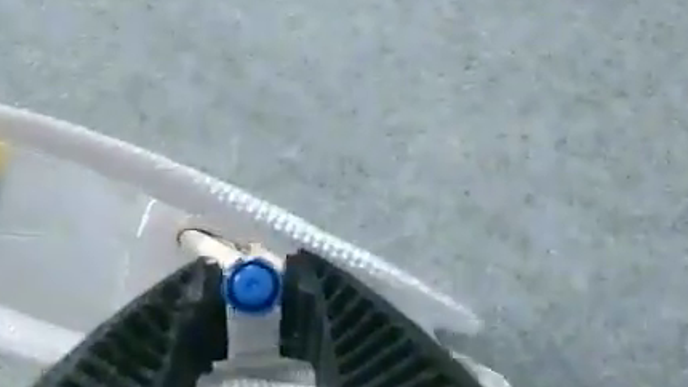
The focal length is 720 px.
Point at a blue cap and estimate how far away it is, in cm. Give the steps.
Position in the image: (252, 280)
Opposite edges: (223, 285), (280, 285)
Apparent size = 280 - 223 = 57 px
True size ≈ 1.1 cm
Distance from the camera = focal length × true size / apparent size = 720 × 1.1 / 57 = 13.9 cm
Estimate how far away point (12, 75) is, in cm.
43.1
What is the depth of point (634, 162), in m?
0.336
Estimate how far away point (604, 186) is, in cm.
33.1
